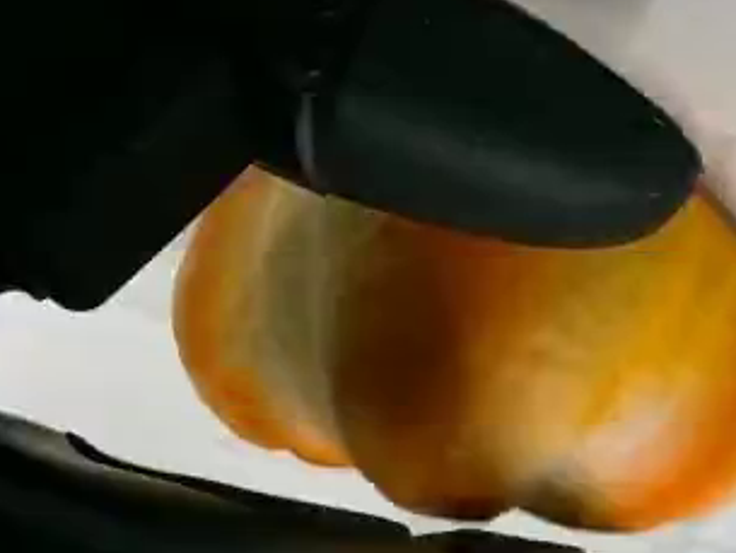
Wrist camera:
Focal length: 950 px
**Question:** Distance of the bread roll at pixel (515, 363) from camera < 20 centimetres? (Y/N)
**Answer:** Y.

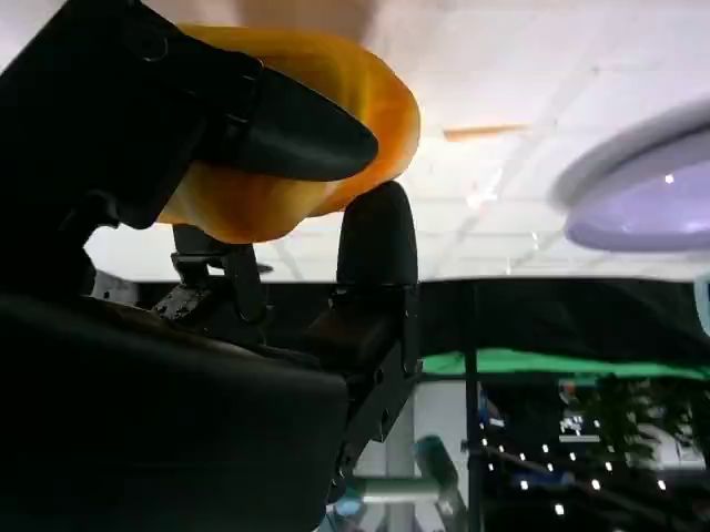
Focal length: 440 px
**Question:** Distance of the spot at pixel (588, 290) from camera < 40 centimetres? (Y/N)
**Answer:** N.

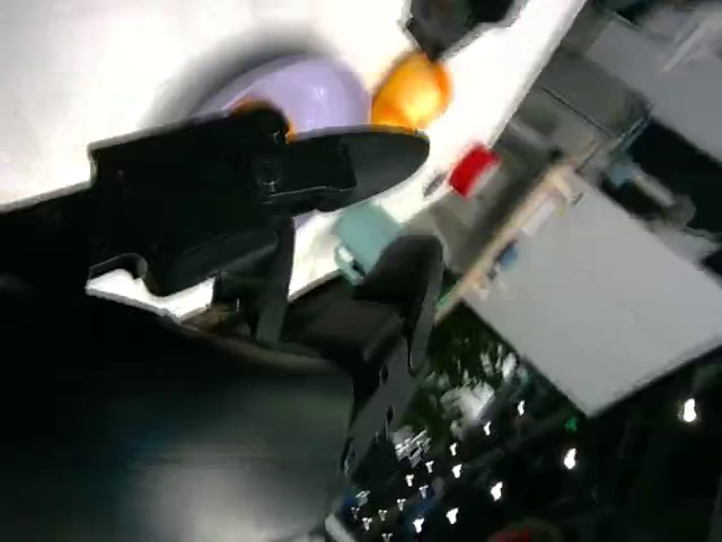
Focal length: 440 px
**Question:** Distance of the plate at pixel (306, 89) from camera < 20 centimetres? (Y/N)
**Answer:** N.

